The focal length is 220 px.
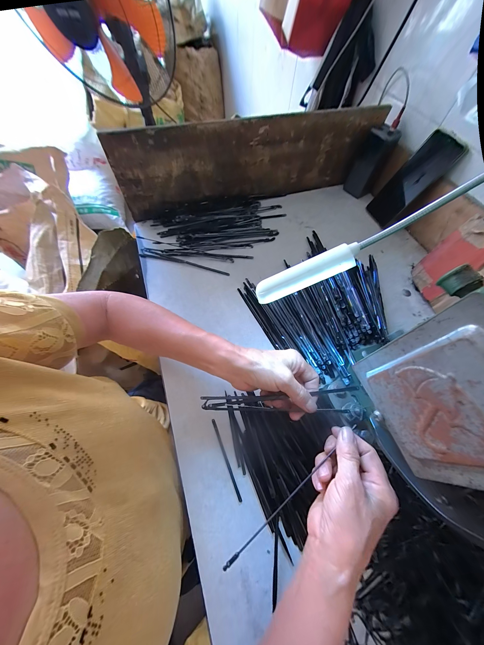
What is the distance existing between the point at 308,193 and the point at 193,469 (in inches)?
24.90

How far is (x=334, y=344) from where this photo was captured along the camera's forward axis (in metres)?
0.343

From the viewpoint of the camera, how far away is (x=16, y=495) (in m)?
0.134

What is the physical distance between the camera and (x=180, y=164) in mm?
423

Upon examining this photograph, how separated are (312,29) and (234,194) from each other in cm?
38.1

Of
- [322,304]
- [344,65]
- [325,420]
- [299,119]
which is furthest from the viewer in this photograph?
[344,65]

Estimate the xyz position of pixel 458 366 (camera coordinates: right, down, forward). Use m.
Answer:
(0.108, 0.022, 0.110)

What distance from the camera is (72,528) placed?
0.481 feet

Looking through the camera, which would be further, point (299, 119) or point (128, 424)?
point (299, 119)

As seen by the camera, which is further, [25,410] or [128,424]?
[128,424]

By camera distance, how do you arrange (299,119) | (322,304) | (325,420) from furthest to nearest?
1. (299,119)
2. (322,304)
3. (325,420)

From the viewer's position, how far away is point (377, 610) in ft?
0.748

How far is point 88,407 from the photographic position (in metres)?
0.200

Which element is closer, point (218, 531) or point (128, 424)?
point (128, 424)

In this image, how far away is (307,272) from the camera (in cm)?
17.9

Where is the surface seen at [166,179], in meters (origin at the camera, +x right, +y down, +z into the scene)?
(-0.151, -0.288, 0.442)

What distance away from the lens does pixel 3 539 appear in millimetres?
121

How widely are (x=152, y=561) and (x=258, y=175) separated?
0.618m

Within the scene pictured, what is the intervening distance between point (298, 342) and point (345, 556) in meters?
0.237

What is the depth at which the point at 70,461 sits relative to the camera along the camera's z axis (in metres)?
0.167

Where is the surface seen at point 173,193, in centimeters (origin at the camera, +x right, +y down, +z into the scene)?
(-14.4, -27.1, 46.2)

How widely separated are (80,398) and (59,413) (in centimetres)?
2.3

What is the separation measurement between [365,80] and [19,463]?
0.844 m
